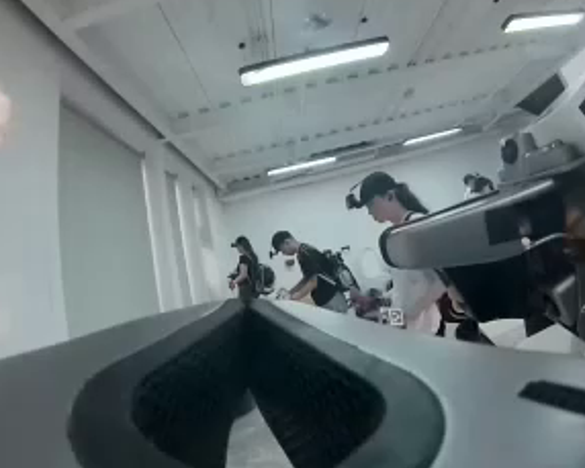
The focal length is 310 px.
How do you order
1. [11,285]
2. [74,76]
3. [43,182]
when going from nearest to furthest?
[11,285] < [43,182] < [74,76]

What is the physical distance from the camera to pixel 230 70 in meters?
2.089

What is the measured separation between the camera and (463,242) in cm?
15.8

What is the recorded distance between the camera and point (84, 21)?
1.111 m

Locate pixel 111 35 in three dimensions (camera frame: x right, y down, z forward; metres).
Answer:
(-1.112, -1.175, 1.421)

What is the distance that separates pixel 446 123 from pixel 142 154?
3.704 m

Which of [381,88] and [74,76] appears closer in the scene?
[74,76]

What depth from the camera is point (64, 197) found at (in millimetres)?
1477

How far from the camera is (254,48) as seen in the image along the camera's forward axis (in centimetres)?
190.1

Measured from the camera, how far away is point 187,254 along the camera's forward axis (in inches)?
122.96

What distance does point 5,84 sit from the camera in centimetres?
87.9

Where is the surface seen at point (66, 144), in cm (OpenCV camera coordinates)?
(-136.4, -47.8, 151.4)

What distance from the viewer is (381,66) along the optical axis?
2489 mm

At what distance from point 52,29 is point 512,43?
12.942 ft

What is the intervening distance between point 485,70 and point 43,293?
420.5 centimetres

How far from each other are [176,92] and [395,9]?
72.29 inches

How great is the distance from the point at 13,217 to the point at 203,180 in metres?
2.653

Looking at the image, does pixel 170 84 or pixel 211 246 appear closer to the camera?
pixel 170 84

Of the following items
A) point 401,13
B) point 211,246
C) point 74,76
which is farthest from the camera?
point 211,246

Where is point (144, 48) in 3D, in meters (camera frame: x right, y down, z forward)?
(-0.968, -1.186, 1.614)

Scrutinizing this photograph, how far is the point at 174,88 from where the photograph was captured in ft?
7.005

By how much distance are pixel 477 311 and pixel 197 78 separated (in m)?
2.418

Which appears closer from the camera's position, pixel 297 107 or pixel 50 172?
pixel 50 172
